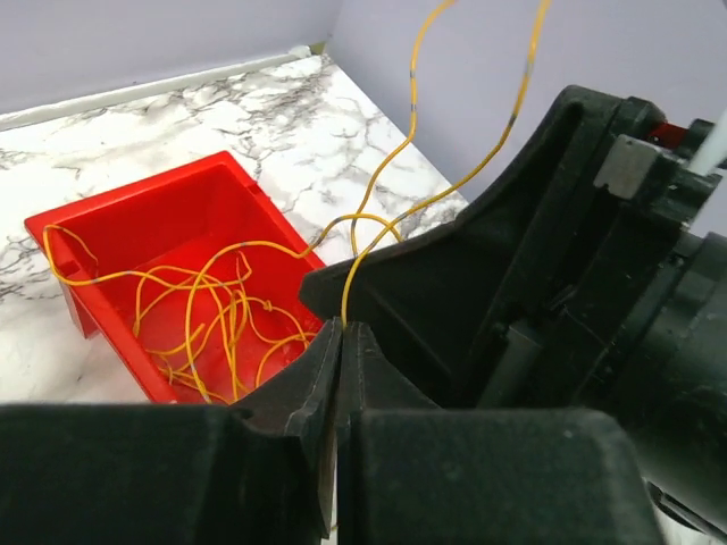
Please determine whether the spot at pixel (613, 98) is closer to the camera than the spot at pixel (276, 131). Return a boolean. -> True
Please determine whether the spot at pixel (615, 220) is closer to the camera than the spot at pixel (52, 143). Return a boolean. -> True
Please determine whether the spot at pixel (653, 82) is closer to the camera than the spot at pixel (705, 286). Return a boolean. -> False
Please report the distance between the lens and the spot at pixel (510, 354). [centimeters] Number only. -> 9.9
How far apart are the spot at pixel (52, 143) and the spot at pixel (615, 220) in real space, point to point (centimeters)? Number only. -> 37.9
